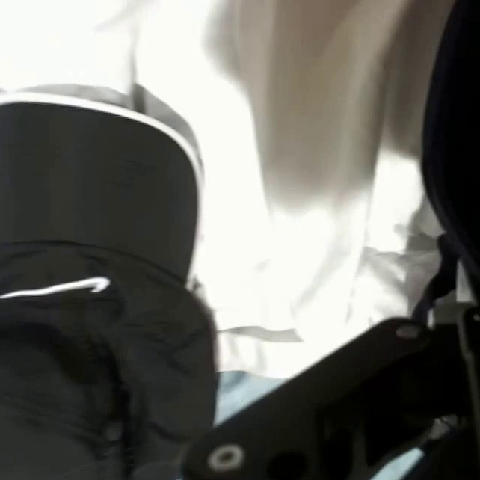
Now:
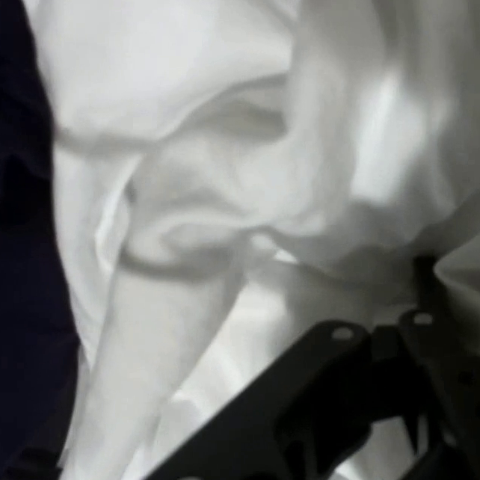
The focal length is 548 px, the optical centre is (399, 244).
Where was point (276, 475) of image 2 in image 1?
on the gripper
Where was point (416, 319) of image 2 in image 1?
on the gripper
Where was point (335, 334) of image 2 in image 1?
on the gripper
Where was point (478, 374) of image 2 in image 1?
on the gripper
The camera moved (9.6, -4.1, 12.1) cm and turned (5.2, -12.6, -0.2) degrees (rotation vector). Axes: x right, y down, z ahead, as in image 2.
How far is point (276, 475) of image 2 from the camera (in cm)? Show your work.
Same point in image 1: it moves with the camera, so can't triangulate
Depth: about 8.3 cm
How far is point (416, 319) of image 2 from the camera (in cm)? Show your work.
Same point in image 1: it moves with the camera, so can't triangulate
Depth: about 12.7 cm
